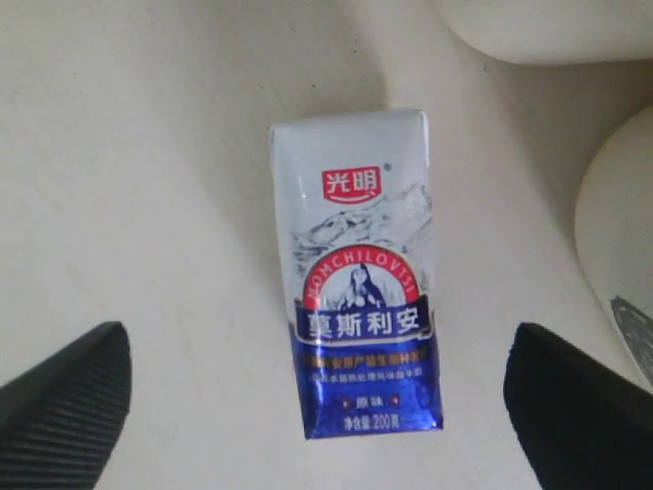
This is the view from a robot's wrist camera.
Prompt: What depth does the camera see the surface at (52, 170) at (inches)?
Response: Close to 7.8 inches.

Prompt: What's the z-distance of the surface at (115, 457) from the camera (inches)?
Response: The depth is 8.7 inches.

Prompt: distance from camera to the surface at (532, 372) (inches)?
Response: Roughly 4.2 inches from the viewpoint.

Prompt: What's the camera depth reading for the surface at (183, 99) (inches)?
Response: Approximately 7.6 inches.

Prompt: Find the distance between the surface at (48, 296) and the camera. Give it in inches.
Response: 8.2 inches or so.

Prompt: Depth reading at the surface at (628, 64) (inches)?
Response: The camera is 7.3 inches from the surface at (628, 64).

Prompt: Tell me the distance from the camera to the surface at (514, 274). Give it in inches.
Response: Roughly 7.9 inches.

